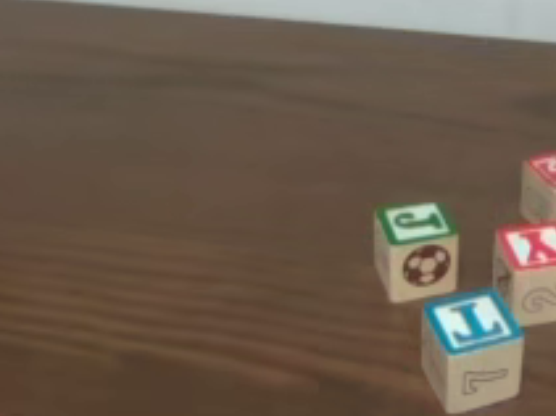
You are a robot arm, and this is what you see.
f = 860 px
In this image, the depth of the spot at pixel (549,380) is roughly 32.2 cm.
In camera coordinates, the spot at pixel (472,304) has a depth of 31.8 cm.
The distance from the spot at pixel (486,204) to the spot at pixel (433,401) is 13.7 cm.
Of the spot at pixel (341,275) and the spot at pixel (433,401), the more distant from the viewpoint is the spot at pixel (341,275).
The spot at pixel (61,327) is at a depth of 38.2 cm.
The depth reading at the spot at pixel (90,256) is 42.0 cm.
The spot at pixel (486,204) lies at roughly 42.6 cm from the camera.
